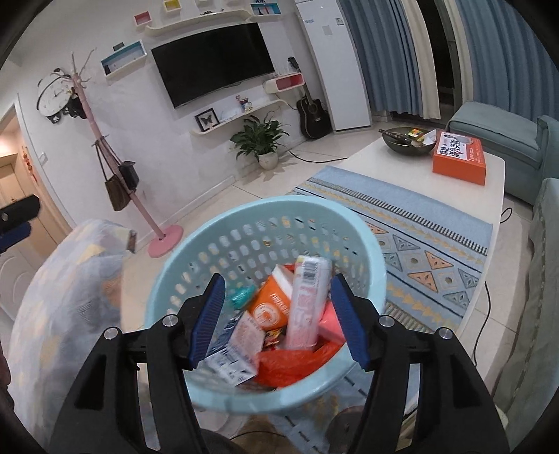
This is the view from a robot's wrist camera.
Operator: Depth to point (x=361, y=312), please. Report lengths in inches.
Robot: 3.2 inches
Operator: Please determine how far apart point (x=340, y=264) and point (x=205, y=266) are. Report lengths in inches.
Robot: 8.0 inches
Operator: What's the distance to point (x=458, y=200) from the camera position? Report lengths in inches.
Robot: 19.8 inches
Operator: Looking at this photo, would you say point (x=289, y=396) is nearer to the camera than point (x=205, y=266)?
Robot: yes
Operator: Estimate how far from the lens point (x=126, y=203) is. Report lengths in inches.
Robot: 51.7 inches
